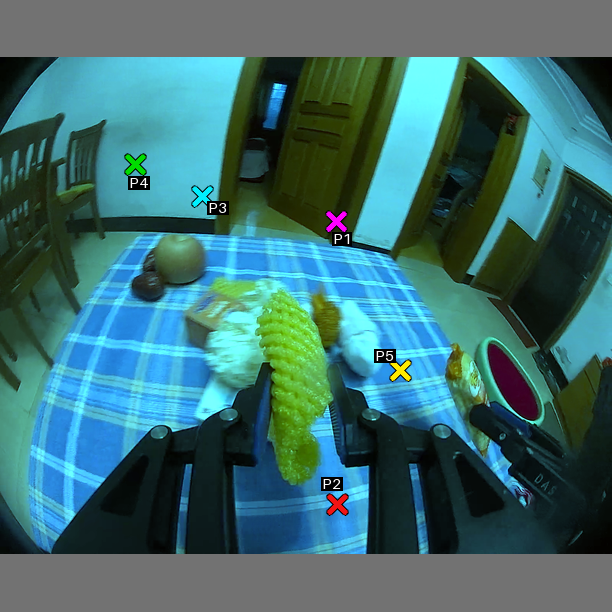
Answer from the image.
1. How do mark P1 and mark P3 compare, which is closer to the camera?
The nearer one is mark P3.
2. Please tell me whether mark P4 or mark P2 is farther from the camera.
Mark P4 lies farther out.
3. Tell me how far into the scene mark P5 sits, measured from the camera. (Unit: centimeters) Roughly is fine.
I'd estimate 27 cm.
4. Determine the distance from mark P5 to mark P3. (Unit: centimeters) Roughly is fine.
I get 156 cm.
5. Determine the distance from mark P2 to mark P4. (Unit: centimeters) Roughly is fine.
Somewhere around 185 cm.
